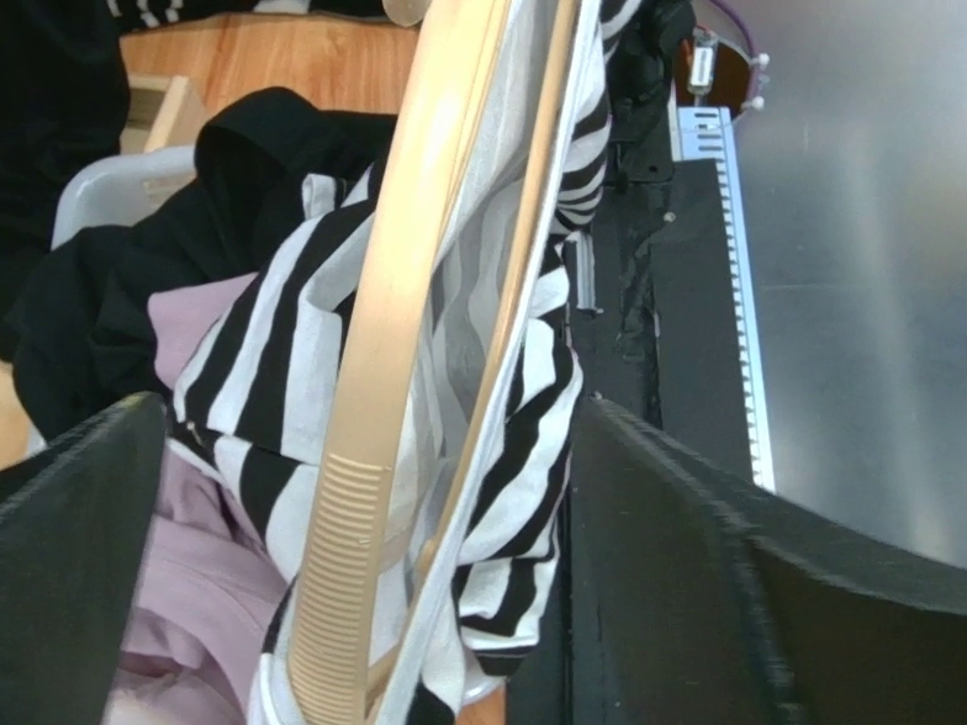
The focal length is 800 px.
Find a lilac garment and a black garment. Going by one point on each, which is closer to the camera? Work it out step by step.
Lilac garment: at (211, 587), depth ≈ 36.4 cm
Black garment: at (271, 139), depth ≈ 42.2 cm
Comparison: 36.4 < 42.2
Answer: lilac garment
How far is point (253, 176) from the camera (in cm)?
43.4
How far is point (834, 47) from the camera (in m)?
0.63
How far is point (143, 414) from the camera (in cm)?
13.2
